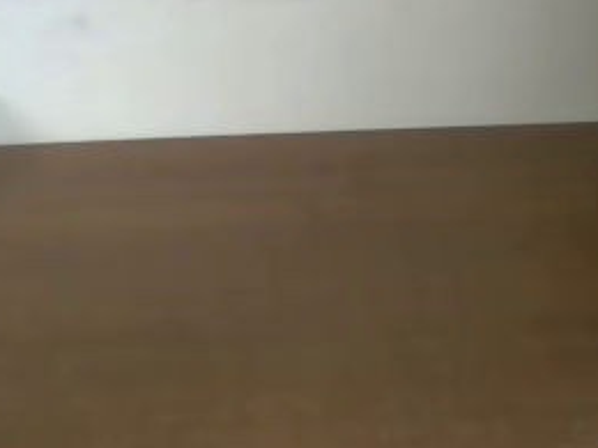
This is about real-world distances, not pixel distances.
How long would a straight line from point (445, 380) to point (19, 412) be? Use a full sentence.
A straight line from point (445, 380) to point (19, 412) would be 20.5cm long.
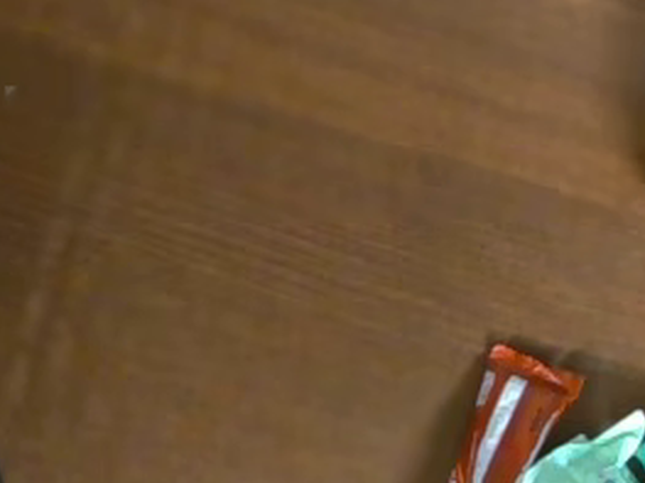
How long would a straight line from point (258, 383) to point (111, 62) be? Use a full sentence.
A straight line from point (258, 383) to point (111, 62) would be 20.1cm long.
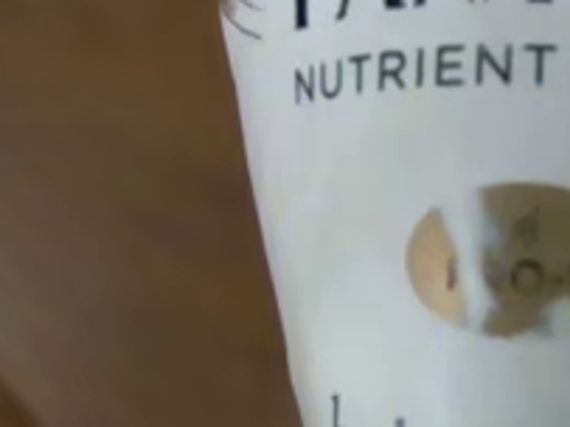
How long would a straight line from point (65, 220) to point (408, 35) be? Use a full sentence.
A straight line from point (65, 220) to point (408, 35) would be 10.9cm long.
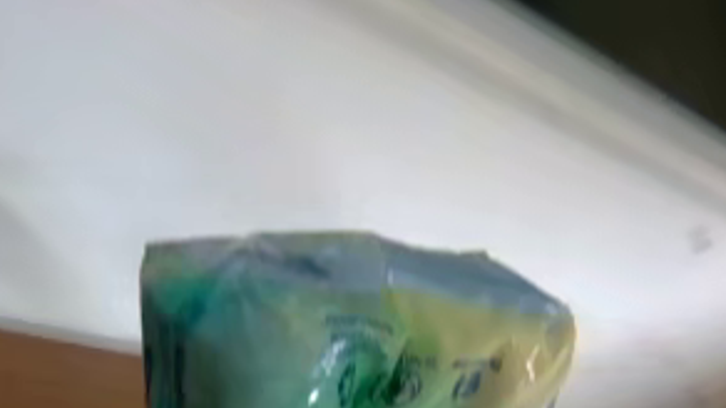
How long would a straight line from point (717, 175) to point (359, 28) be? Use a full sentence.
A straight line from point (717, 175) to point (359, 28) would be 35.9cm long.
